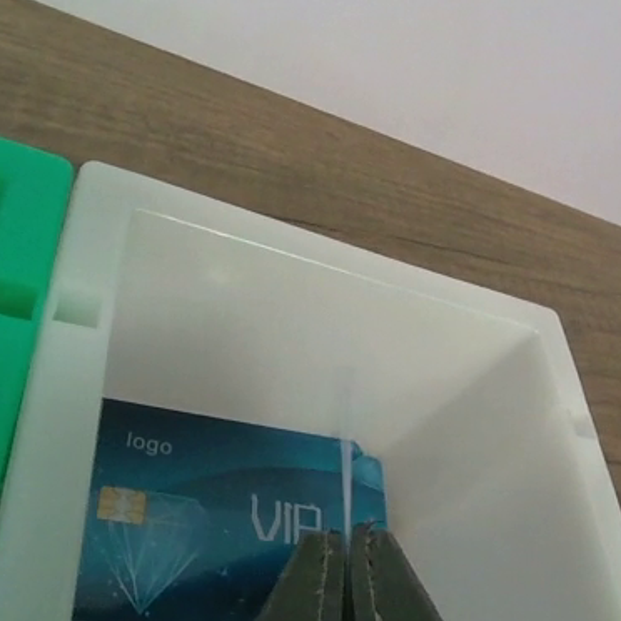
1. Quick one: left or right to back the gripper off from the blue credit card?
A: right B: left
A
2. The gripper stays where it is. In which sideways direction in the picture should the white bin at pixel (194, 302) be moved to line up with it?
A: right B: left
A
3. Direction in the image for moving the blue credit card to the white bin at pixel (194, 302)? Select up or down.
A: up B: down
A
